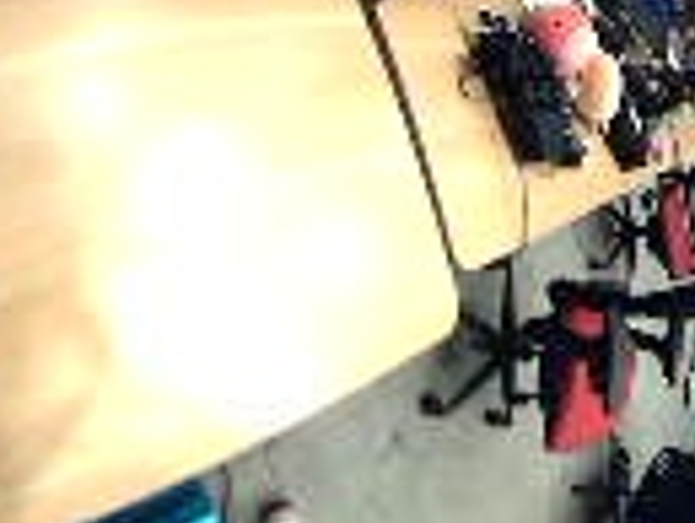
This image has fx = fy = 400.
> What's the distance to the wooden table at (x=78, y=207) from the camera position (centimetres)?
23.2 centimetres
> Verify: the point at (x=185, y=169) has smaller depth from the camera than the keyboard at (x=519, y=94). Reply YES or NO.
YES
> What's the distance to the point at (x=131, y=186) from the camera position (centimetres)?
25.2 centimetres
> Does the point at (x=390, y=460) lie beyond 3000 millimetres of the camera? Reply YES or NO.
NO
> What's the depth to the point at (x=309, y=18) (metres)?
0.335 metres
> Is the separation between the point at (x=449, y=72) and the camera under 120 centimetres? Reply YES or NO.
YES
